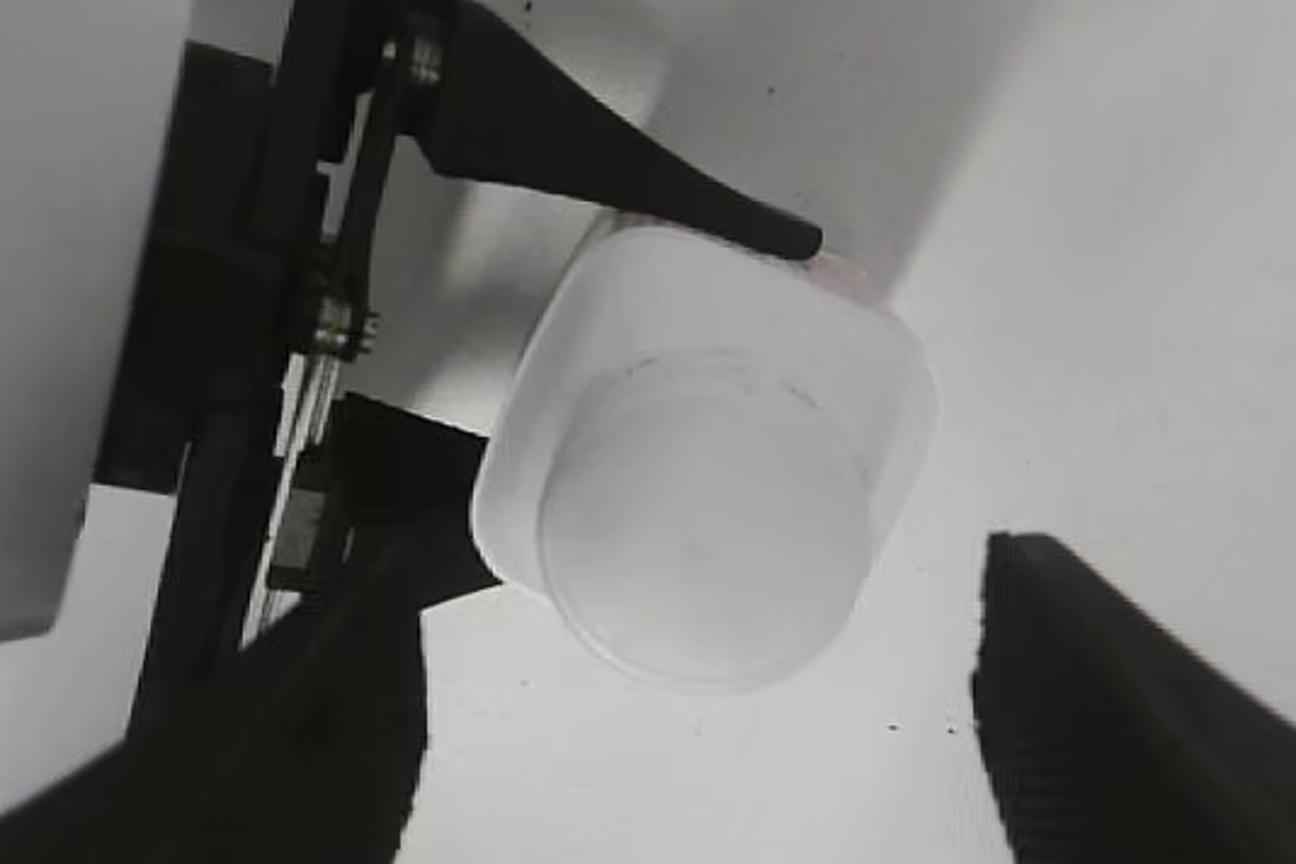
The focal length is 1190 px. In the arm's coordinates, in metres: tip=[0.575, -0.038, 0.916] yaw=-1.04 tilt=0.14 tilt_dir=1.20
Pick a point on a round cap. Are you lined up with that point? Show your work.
Round cap: pixel (705, 523)
Where the gripper would land: (714, 558)
Error right in the image ≈ -0.001 m
Error up in the image ≈ 0.004 m
Image right, in the arm's axes = (cos(yaw), sin(yaw)) = (cos(-1.04), sin(-1.04)) = (0.506, -0.862)
Image up, in the arm's axes = (-sin(yaw), cos(yaw)) = (0.862, 0.506)
Move = error right * image right + error up * image up = -0.001 * (0.506, -0.862) + 0.004 * (0.862, 0.506) = (0.003, 0.003) m
New position = tip + move = (0.575, -0.038) + (0.003, 0.003) = (0.578, -0.035) m
Distance to move = sqrt(0.003^2 + 0.003^2) = 0.004 m
Lined up (within 0.02 m)? 0.004 < 0.02, so yes
